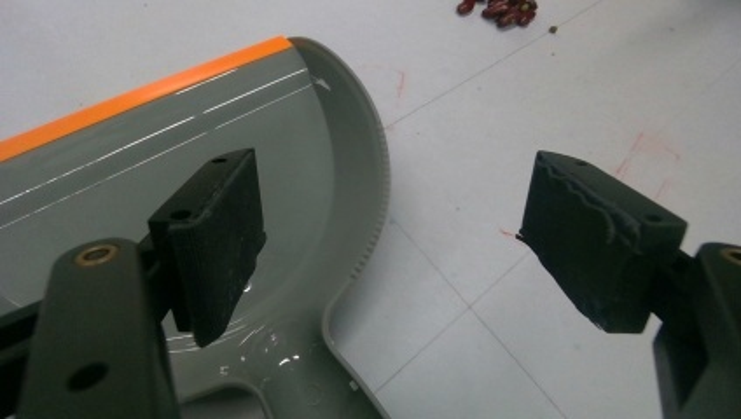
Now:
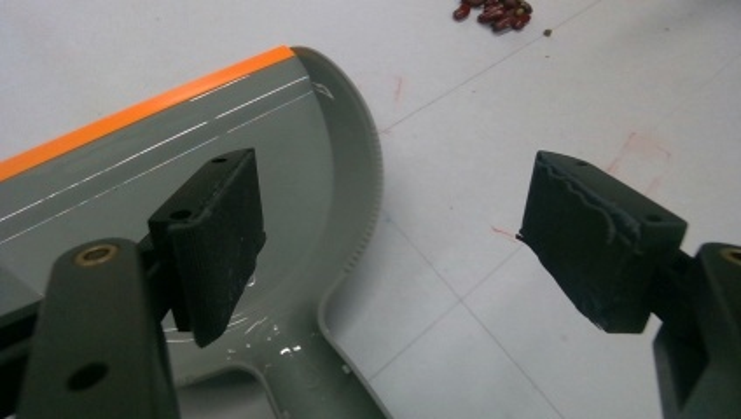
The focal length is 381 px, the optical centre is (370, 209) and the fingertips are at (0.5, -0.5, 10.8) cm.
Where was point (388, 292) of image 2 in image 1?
[394, 298]
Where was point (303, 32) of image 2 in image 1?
[303, 22]
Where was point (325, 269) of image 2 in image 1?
[328, 274]
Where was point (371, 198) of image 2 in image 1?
[377, 198]
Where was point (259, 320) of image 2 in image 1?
[256, 329]
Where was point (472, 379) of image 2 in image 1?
[483, 391]
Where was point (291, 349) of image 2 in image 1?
[291, 358]
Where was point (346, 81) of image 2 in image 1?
[350, 74]
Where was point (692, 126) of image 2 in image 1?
[701, 127]
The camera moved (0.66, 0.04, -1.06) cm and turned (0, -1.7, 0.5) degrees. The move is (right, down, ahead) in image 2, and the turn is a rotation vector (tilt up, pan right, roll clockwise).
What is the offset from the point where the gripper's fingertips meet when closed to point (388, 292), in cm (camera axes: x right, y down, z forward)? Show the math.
In image 1: (394, 298)
Lens distortion: small
Corrected for the turn = (394, 298) rotated by (0, 1.7, -0.5) degrees = (406, 298)
Parallax in x = 406 − 388 = 18 px
Pixels from centre = 406 − 370 = 36 px
Depth = (focal length × move right − pixels from centre × move ahead) / parallax = (381 × 0.66 − 36 × (-1.06)) / 18 = (251.46 − (-38.16)) / 18 = 289.62 / 18 = 16.1 cm
Right of the camera = (x − centre x) × depth / focal length = (388 − 370) × 16.1 / 381 = 0.8 cm
Down from the camera = (y − centre y) × depth / focal length = (292 − 209) × 16.1 / 381 = 3.5 cm
Offset = (right, down, depth) − fingertips = (0.8, 3.5, 16.1) − (0.5, -0.5, 10.8) = (0.3, 4.0, 5.3) cm
Between the fingers? no
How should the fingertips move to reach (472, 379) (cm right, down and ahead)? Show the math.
In image 1: (483, 391)
Lens distortion: small
Corrected for the turn = (483, 391) rotated by (0, 1.7, -0.5) degrees = (497, 392)
Parallax in x = 497 − 472 = 25 px
Pixels from centre = 497 − 370 = 127 px
Depth = (focal length × move right − pixels from centre × move ahead) / parallax = (381 × 0.66 − 127 × (-1.06)) / 25 = (251.46 − (-134.62)) / 25 = 386.08 / 25 = 15.4 cm
Right of the camera = (x − centre x) × depth / focal length = (472 − 370) × 15.4 / 381 = 4.1 cm
Down from the camera = (y − centre y) × depth / focal length = (379 − 209) × 15.4 / 381 = 6.9 cm
Offset = (right, down, depth) − fingertips = (4.1, 6.9, 15.4) − (0.5, -0.5, 10.8) = (3.6, 7.4, 4.6) cm
Between the fingers? no
